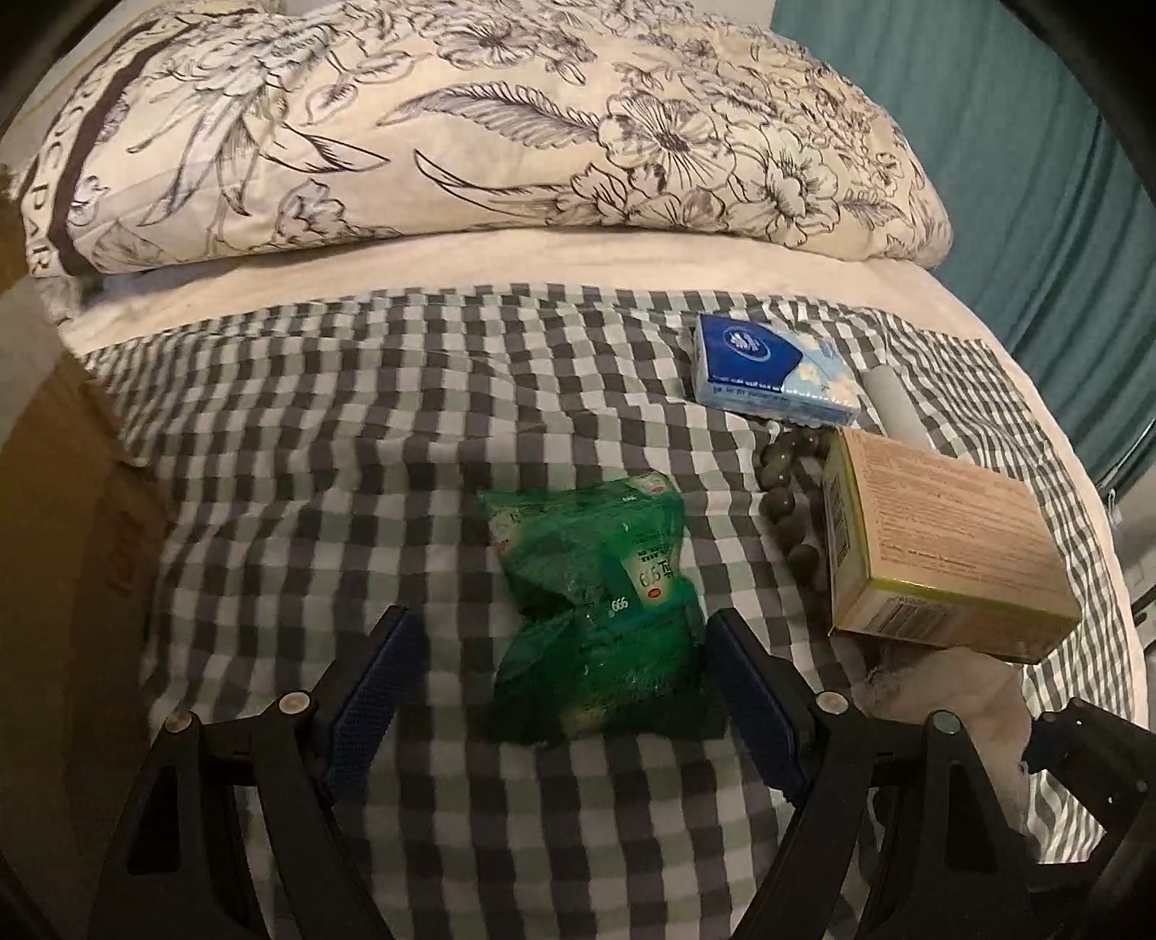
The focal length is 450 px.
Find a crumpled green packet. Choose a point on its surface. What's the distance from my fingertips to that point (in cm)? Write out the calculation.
Where the fingertips would meet: at (560, 612), depth ≈ 13.1 cm
Crumpled green packet: at (595, 600), depth ≈ 10.6 cm
Ahead = object depth − fingertip depth = 10.6 − 13.1 = -2.5 cm
Right of the fingertips ≈ 0.9 cm
Down from the fingertips ≈ -1.0 cm
Total distance = √(ahead² + right² + down²) = √((-2.5)² + 0.9² + (-1.0)²) = 2.8 cm
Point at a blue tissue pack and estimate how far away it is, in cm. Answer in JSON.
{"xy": [773, 369], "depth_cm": 16.4}
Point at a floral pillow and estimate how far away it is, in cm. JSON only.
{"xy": [470, 122], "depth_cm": 19.0}
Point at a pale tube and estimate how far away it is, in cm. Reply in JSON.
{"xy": [896, 404], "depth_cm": 18.2}
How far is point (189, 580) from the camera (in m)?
0.112
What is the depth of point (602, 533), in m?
0.117
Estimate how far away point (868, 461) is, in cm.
12.2
